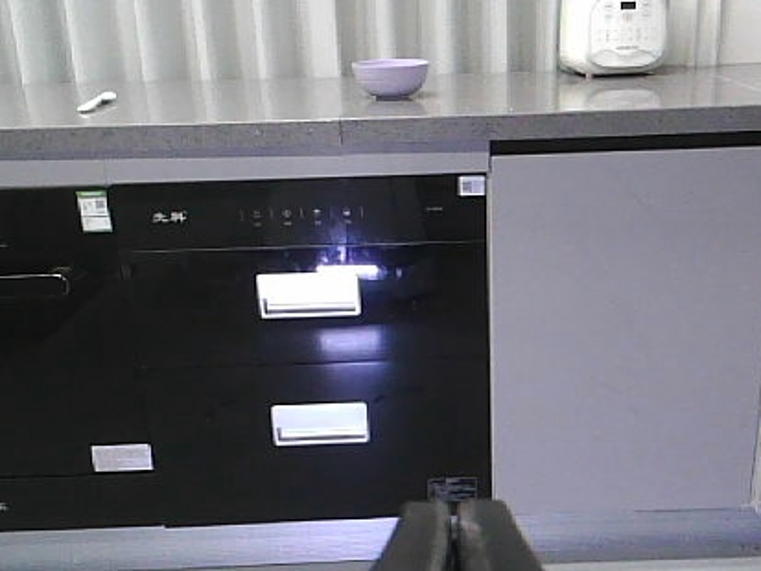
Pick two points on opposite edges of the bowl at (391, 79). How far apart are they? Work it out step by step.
True span ≈ 11.7 cm
Edges: (356, 79), (424, 79)
Span in pixels = 424 - 356 = 68 px
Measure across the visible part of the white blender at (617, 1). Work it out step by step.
True span ≈ 19.4 cm
Edges: (562, 1), (667, 1)
Span in pixels = 667 - 562 = 105 px
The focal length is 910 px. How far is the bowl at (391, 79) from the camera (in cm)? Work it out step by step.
Depth = focal length * true span / span in pixels = 910 * 11.7 / 68 = 156.6 cm
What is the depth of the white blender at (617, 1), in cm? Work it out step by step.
Depth = focal length * true span / span in pixels = 910 * 19.4 / 105 = 168.1 cm
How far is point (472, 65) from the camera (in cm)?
193.7
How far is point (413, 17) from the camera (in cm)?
188.6
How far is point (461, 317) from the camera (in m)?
1.500
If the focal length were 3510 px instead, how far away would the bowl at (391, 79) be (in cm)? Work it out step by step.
Depth = focal length * true span / span in pixels = 3510 * 11.7 / 68 = 603.9 cm
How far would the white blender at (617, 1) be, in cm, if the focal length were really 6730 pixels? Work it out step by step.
Depth = focal length * true span / span in pixels = 6730 * 19.4 / 105 = 1243.4 cm
